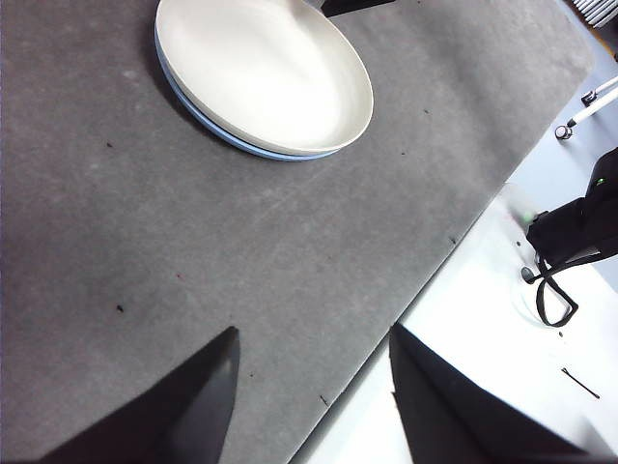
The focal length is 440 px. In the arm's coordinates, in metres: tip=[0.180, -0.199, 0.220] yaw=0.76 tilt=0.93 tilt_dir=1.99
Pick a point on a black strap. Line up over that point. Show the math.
Black strap: pixel (543, 292)
Where the gripper would land: (194, 413)
Gap right in the image: about 0.364 m
Gap up in the image: about 0.139 m
Image right, in the arm's axes = (cos(yaw), sin(yaw)) = (cos(0.76), sin(0.76)) = (0.725, 0.689)
Image up, in the arm's axes = (-sin(yaw), cos(yaw)) = (-0.689, 0.725)
Move = gap right * image right + gap up * image up = 0.364 * (0.725, 0.689) + 0.139 * (-0.689, 0.725) = (0.168, 0.352) m
Goal = tip + move = (0.180, -0.199) + (0.168, 0.352) = (0.348, 0.153) m
Distance to move = sqrt(0.168^2 + 0.352^2) = 0.390 m
Lined up already (within 0.02 m)? 0.390 >= 0.02, so no
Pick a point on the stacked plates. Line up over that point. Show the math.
Stacked plates: pixel (266, 72)
Where the gripper would land: (194, 413)
Gap right in the image: about 0.025 m
Gap up in the image: about 0.298 m
Image right, in the arm's axes = (cos(yaw), sin(yaw)) = (cos(0.76), sin(0.76)) = (0.725, 0.689)
Image up, in the arm's axes = (-sin(yaw), cos(yaw)) = (-0.689, 0.725)
Move = gap right * image right + gap up * image up = 0.025 * (0.725, 0.689) + 0.298 * (-0.689, 0.725) = (-0.187, 0.233) m
Goal = tip + move = (0.180, -0.199) + (-0.187, 0.233) = (-0.007, 0.034) m
Distance to move = sqrt((-0.187)^2 + 0.233^2) = 0.299 m
Lined up already (within 0.02 m)? 0.299 >= 0.02, so no
